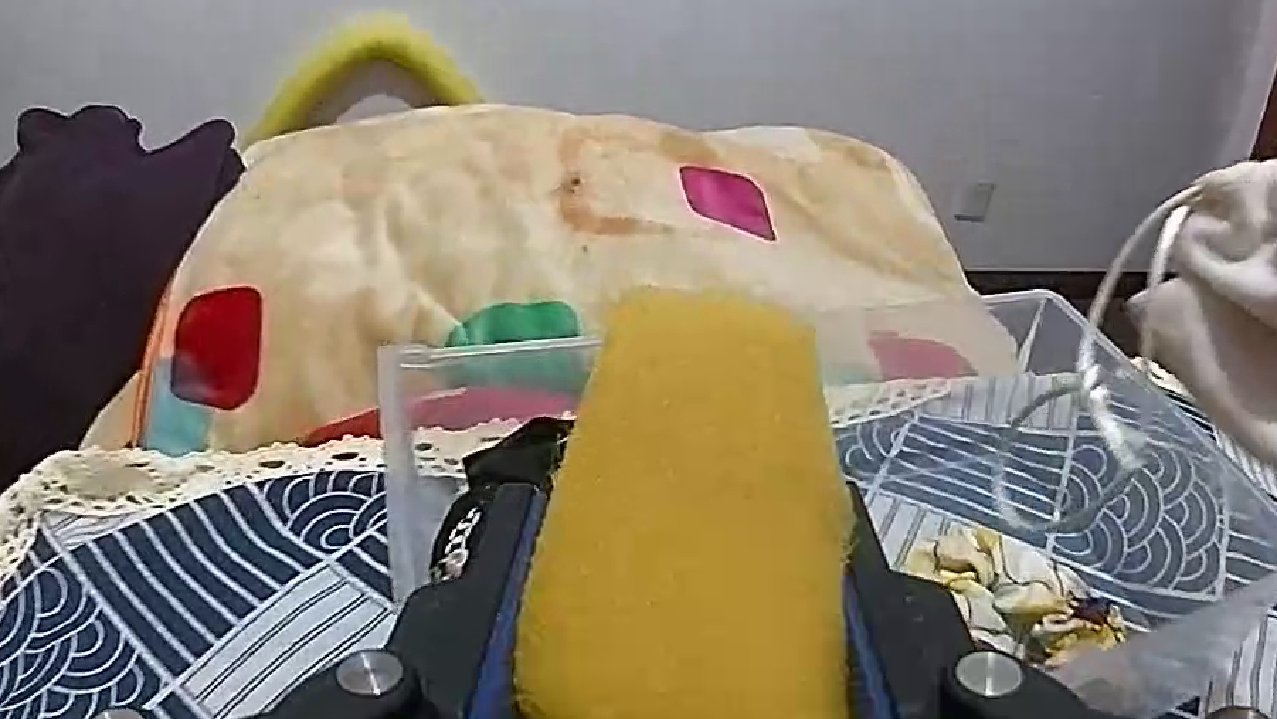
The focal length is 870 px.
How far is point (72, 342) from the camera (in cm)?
53.5
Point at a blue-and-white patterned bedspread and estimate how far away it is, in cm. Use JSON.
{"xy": [145, 623], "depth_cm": 23.5}
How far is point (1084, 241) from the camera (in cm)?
207.8
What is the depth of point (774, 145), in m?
0.909
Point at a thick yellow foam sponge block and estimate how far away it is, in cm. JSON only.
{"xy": [686, 552], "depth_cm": 9.8}
